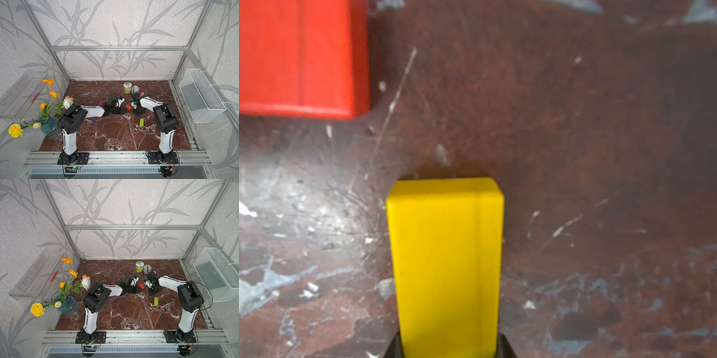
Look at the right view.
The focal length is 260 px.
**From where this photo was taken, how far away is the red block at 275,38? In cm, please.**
about 4.7 centimeters

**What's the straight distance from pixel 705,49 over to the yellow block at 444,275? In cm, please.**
about 8.7 centimeters

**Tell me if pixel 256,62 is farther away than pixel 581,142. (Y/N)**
N

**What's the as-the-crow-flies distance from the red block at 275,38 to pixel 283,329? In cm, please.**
about 8.9 centimeters

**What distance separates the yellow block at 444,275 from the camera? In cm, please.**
about 6.9 centimeters

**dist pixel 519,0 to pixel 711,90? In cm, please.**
about 5.7 centimeters

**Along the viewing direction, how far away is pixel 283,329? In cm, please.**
about 8.2 centimeters

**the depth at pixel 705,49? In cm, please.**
about 7.6 centimeters

